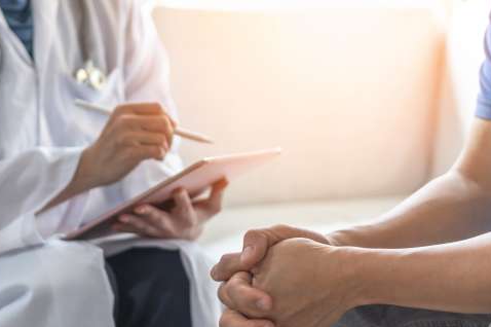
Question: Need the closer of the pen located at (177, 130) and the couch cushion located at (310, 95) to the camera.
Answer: The pen

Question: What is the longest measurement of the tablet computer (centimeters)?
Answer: ~24 cm

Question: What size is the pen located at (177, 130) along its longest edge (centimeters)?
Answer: ~15 cm

